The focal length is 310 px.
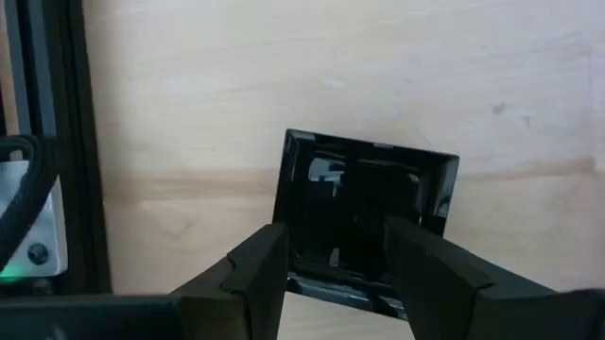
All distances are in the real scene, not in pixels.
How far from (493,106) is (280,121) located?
0.285 feet

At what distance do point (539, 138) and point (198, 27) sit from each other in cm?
15.2

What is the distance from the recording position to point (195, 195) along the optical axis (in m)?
0.147

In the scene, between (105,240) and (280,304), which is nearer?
(280,304)

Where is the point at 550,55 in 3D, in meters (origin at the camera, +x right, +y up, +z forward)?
(0.093, 0.045, 0.114)

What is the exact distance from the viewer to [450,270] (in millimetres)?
65

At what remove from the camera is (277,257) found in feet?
0.277

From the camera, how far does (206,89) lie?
14.3 centimetres

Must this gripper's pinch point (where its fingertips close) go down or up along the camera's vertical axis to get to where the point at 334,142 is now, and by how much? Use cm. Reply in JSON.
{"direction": "up", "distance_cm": 3.1}

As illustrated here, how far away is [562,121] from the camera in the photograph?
11.5 centimetres

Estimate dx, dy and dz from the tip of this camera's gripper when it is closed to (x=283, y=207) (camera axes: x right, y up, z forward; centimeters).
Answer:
(-1.9, 0.6, 0.8)

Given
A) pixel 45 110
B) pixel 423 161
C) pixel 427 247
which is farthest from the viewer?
pixel 45 110

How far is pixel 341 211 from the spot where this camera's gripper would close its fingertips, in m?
0.009

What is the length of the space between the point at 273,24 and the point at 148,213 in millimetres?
109

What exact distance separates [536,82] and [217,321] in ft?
0.445

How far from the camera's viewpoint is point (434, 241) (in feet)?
0.267

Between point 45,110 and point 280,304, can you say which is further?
point 45,110

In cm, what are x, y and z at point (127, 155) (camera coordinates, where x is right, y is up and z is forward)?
(-9.0, 0.9, 15.4)

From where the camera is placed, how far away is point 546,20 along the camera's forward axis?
0.114 metres

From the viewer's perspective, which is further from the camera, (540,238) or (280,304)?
(540,238)

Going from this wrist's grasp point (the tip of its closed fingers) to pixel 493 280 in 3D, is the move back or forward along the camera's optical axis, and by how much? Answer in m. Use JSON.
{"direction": "back", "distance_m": 0.049}

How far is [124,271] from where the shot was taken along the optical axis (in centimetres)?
15.7

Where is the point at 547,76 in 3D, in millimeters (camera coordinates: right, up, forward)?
(92, 37, 115)

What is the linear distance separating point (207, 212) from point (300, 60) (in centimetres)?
8.2

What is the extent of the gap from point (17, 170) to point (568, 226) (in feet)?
0.722

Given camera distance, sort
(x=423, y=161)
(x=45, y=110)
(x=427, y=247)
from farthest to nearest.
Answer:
(x=45, y=110) > (x=423, y=161) > (x=427, y=247)

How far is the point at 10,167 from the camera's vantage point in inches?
4.91
